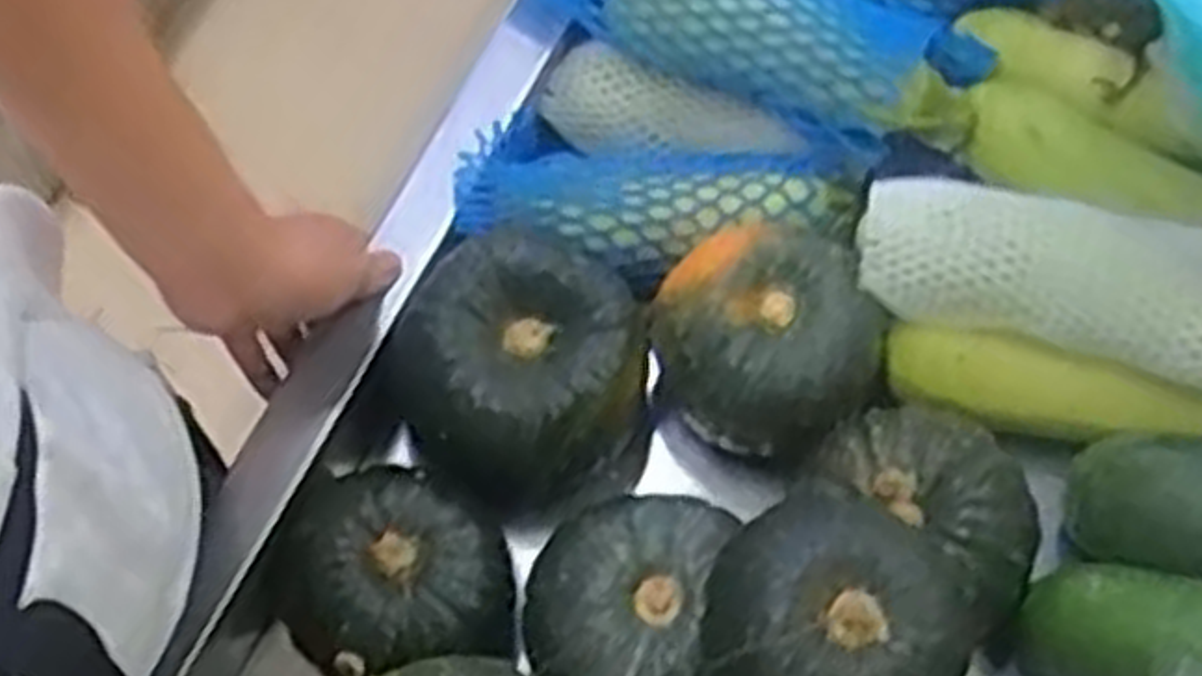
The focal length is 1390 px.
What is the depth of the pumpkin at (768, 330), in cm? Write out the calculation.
Endpoints: (768, 224), (768, 466)
Physical span ≈ 11.7 cm
Apparent span = 466 - 224 = 242 px
Depth = focal length * physical span / apparent span = 1390 * 11.7 / 242 = 67.2 cm
